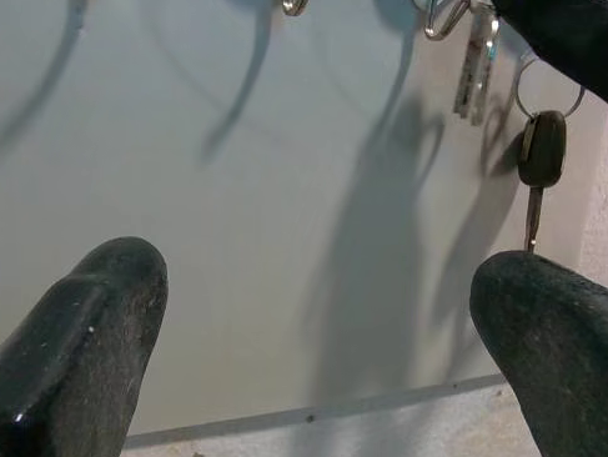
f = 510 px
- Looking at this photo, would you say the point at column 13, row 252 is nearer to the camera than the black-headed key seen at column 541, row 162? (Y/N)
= Y
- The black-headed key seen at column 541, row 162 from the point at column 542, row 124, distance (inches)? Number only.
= 0.7
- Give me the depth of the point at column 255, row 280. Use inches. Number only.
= 8.1
